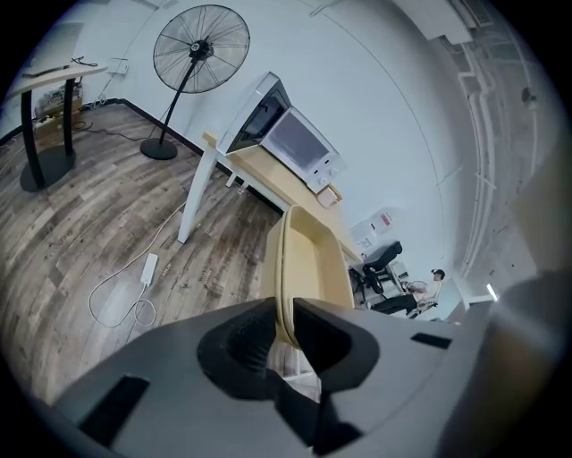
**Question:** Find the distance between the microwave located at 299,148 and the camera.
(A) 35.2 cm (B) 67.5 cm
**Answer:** (B)

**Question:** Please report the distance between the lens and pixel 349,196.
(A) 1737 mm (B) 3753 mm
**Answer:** (A)

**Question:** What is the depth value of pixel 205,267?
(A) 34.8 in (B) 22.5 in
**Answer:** (A)

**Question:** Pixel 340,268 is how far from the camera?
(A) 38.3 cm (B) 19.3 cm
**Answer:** (B)

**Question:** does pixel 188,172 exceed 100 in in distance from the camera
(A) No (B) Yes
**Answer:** (A)

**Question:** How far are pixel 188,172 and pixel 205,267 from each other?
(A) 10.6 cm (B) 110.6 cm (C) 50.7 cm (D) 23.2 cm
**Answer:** (B)

